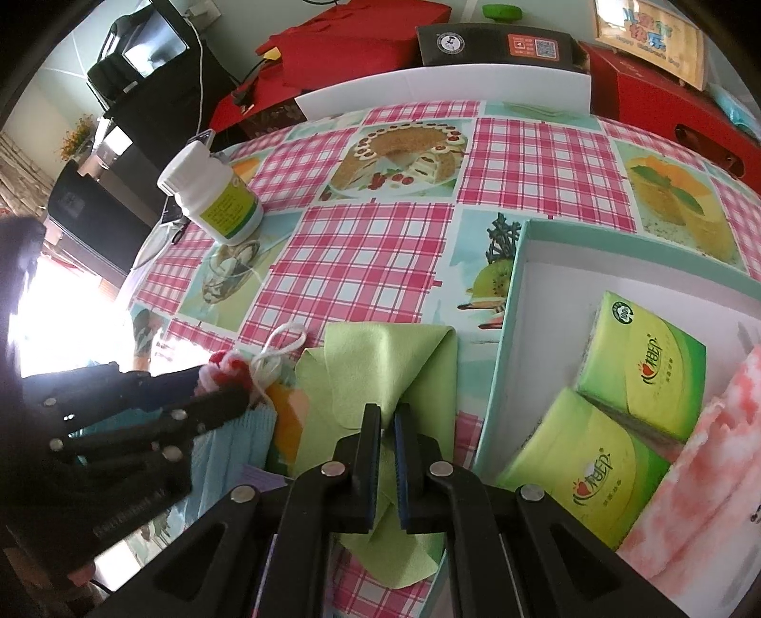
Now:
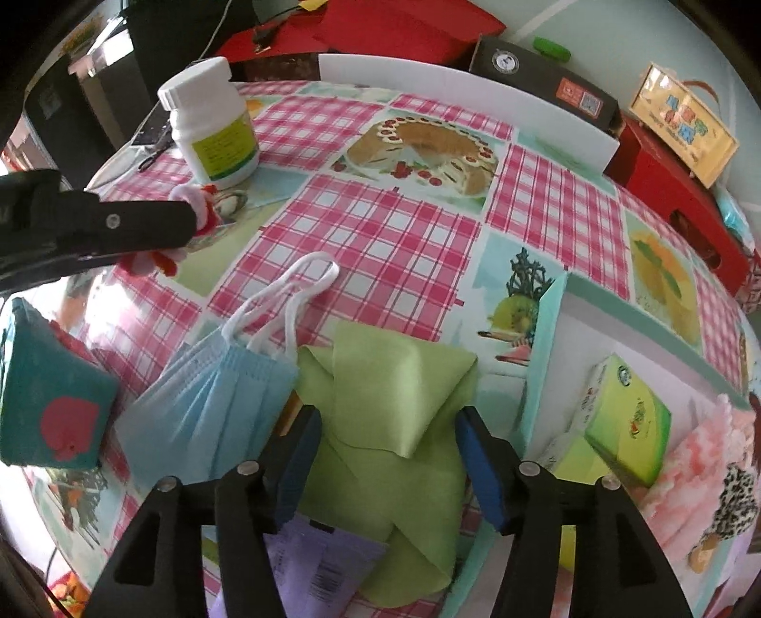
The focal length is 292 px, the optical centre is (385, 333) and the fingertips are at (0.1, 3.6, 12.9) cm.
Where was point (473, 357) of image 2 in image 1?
[445, 329]
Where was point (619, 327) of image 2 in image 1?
[617, 262]
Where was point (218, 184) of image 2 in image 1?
[233, 241]
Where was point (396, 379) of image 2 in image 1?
[372, 362]
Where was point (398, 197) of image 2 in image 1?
[376, 206]
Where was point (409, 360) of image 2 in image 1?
[381, 342]
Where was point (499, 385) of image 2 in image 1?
[485, 353]
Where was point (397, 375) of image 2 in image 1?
[373, 358]
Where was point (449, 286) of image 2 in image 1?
[427, 271]
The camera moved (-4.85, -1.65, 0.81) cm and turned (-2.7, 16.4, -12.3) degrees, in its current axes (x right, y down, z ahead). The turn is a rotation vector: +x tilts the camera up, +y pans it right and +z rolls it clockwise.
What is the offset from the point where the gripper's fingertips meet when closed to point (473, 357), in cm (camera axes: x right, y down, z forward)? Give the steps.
Match in image 1: (445, 329)
Lens distortion: small
With the camera's turn undone = (445, 329) rotated by (2.7, -16.4, 12.3) degrees = (362, 319)
Disparity in x = 362 - 473 = -111 px
Pixels from centre = 362 - 385 = -23 px
Depth = (focal length · move right - pixels from centre · move ahead) / disparity = (292 · (-4.85) - (-23) · 0.81) / (-111) = (-1416.2 - (-18.63)) / (-111) = -1397.57 / (-111) = 12.6 cm
Right of the camera = (x - centre x) · depth / focal length = (473 - 385) · 12.6 / 292 = 3.8 cm
Down from the camera = (y - centre y) · depth / focal length = (357 - 333) · 12.6 / 292 = 1.0 cm
Offset = (right, down, depth) - fingertips = (3.8, 1.0, 12.6) - (0.1, 3.6, 12.9) = (3.7, -2.6, -0.3) cm
Between the fingers? no
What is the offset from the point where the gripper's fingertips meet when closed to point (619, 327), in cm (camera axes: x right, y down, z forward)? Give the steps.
Match in image 1: (617, 262)
Lens distortion: too large to triangulate
Depth ≈ 13.3 cm
Right of the camera ≈ 13.9 cm
Down from the camera ≈ -0.4 cm
Offset = (right, down, depth) - fingertips = (13.9, -0.4, 13.3) - (0.1, 3.6, 12.9) = (13.8, -4.0, 0.4) cm
Between the fingers? no
